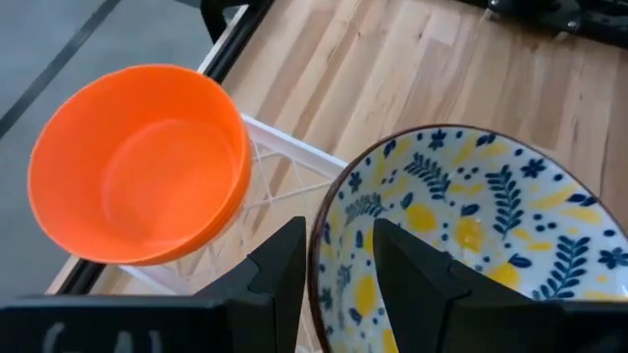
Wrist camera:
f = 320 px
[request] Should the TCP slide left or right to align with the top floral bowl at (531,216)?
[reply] right
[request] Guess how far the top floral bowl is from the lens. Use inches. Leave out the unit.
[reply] 6
